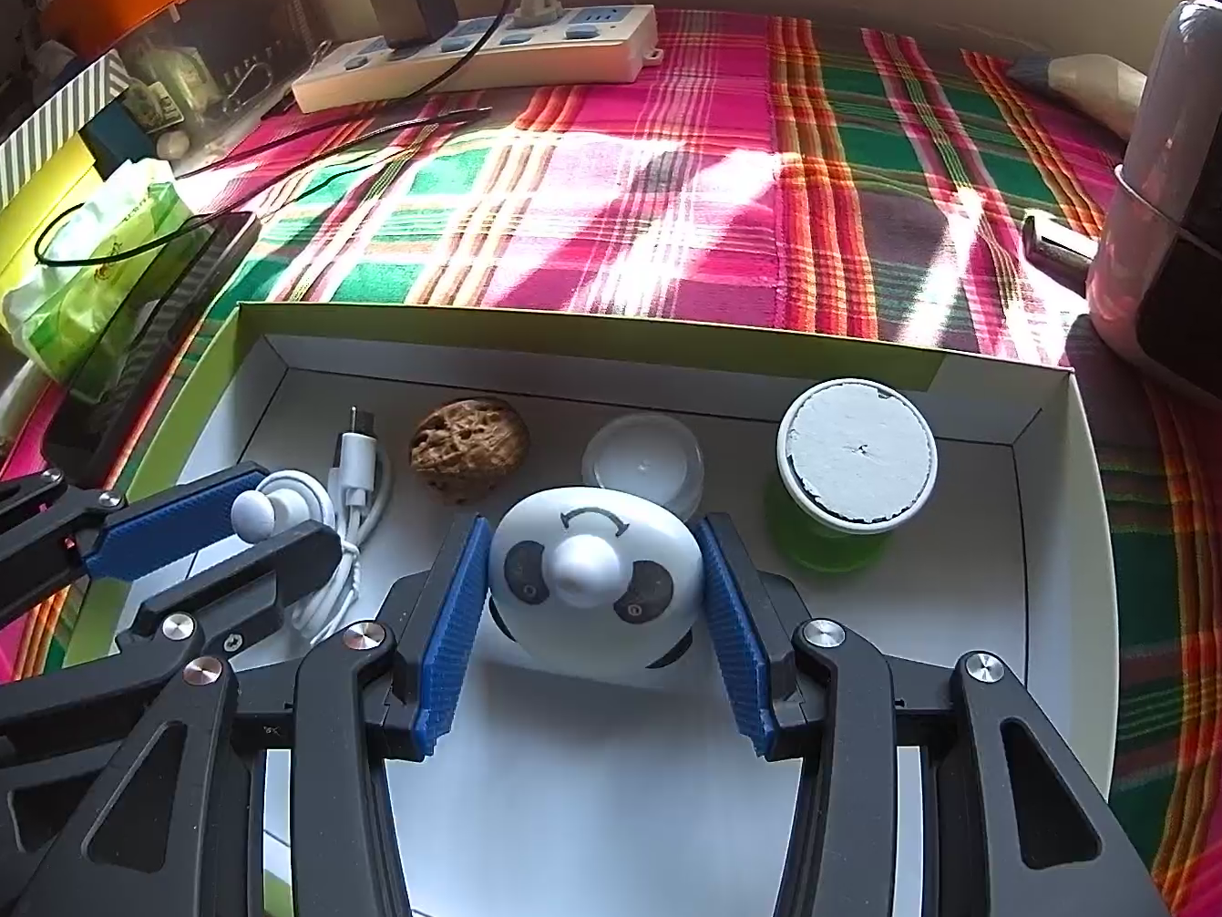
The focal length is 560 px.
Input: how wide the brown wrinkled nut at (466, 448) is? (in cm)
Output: About 2.7 centimetres
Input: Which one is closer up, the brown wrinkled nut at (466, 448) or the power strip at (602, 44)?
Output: The brown wrinkled nut
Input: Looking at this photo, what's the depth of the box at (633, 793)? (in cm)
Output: About 9.6 centimetres
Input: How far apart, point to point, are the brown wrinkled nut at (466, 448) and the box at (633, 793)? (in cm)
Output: About 8.6 centimetres
